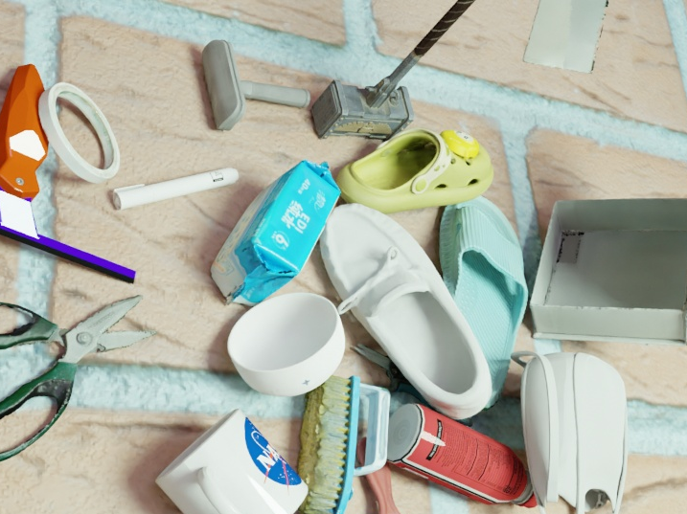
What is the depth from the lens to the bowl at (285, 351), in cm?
79.9
